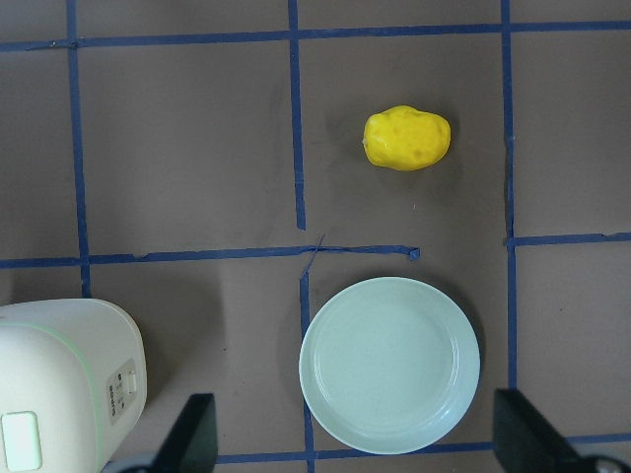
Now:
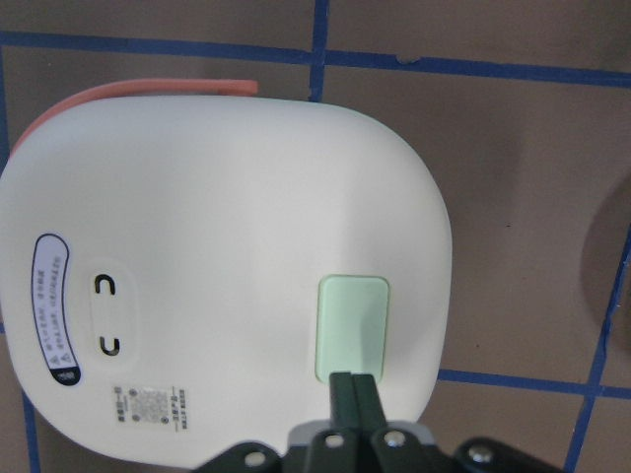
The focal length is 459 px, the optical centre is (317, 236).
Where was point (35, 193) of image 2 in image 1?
out of view
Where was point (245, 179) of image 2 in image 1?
out of view
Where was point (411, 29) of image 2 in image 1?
[139, 238]
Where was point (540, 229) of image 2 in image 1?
[245, 348]
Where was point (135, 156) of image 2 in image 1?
out of view
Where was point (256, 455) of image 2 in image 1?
on the gripper
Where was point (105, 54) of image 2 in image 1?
out of view
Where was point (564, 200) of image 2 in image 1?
[255, 327]
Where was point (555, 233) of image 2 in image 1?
[255, 349]
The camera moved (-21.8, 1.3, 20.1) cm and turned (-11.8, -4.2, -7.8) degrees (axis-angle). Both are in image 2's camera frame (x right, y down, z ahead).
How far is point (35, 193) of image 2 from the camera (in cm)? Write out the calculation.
Same point in image 1: out of view, so can't triangulate
Depth by eye: about 16.3 cm
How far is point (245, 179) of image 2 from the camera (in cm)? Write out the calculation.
Same point in image 1: out of view, so can't triangulate
Depth by eye: about 15.7 cm
